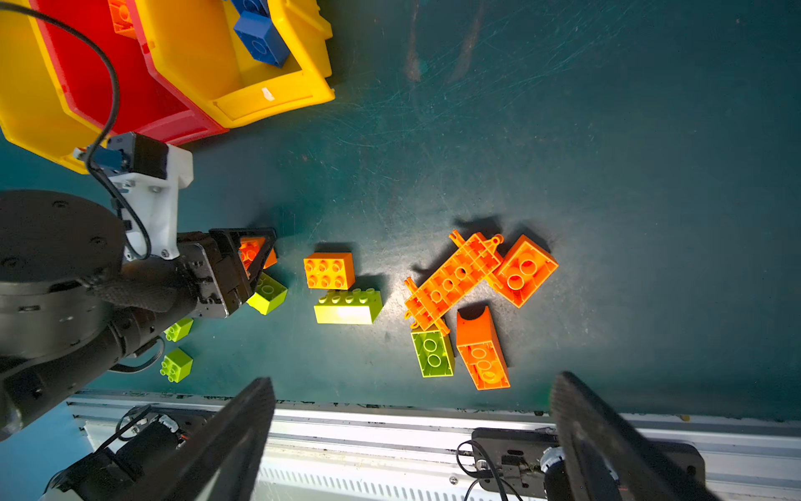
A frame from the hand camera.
Want the yellow plastic bin at (235, 99) closer to the image centre? Push it from which side, right or left? Return JSON.
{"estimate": "left"}

Pulling the red plastic bin at (151, 98) to centre it in the picture: is the leading edge its right or left side? Return JSON.
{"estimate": "right"}

